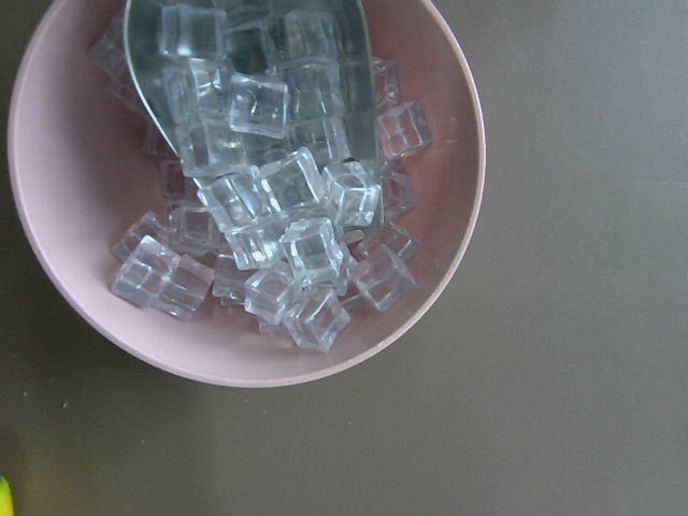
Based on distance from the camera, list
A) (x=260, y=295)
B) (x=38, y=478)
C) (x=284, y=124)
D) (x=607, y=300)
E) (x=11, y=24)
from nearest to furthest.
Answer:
1. (x=284, y=124)
2. (x=260, y=295)
3. (x=11, y=24)
4. (x=38, y=478)
5. (x=607, y=300)

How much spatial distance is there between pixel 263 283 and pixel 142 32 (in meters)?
0.117

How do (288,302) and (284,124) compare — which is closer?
(284,124)

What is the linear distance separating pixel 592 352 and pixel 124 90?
33.1cm

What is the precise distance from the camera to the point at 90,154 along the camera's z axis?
23.8 cm

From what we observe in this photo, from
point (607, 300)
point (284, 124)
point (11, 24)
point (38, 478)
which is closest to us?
point (284, 124)

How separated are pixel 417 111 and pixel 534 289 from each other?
0.153 metres

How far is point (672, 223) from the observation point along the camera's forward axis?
1.121ft

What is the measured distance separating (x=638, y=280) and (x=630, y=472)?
141 millimetres

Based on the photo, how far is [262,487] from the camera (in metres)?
0.324

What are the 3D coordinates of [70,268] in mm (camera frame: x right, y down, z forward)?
(-118, 5, 213)

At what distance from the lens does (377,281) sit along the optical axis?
0.804 feet

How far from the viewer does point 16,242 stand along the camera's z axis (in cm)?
28.9

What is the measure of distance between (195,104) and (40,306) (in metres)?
0.173

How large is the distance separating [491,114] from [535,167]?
4.5 centimetres

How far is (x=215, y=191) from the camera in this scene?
0.217m

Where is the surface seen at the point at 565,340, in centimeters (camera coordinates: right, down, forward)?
(15.1, 5.7, 34.0)

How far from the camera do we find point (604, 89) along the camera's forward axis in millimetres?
325

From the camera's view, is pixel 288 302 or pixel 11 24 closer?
pixel 288 302

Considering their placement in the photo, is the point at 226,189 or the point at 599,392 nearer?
the point at 226,189

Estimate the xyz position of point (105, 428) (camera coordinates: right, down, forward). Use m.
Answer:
(-0.148, 0.106, 0.307)

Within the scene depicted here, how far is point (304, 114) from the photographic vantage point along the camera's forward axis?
0.218m

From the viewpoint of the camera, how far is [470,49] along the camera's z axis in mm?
312
